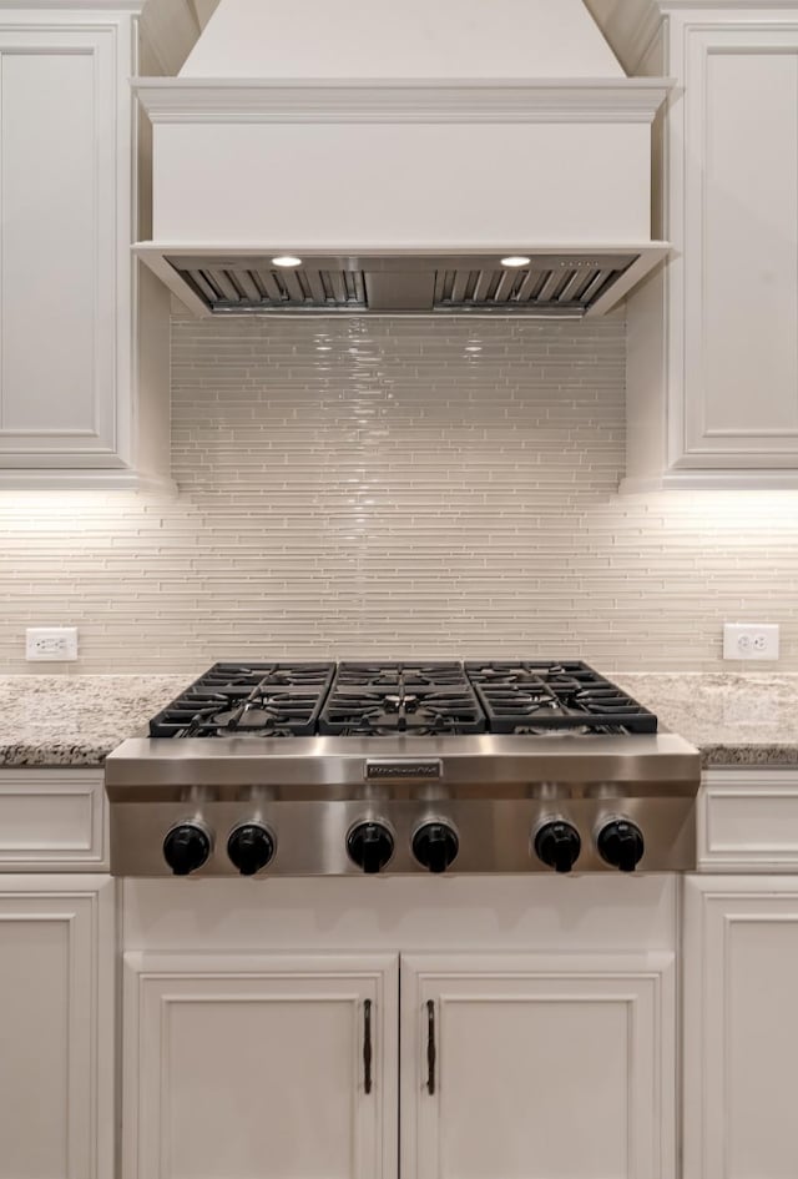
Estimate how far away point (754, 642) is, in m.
2.07
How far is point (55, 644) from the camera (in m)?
2.06
